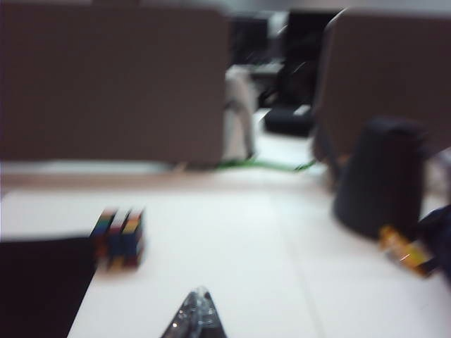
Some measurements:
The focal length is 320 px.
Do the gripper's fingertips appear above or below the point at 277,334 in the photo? The gripper's fingertips appear above the point at 277,334 in the photo.
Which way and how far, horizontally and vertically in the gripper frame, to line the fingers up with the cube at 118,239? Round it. Move the gripper 14 cm left and 22 cm down.
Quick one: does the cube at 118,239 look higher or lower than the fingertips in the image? The cube at 118,239 is higher in the image.
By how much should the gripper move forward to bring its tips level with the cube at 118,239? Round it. Roughly 24 cm ahead of the tips.
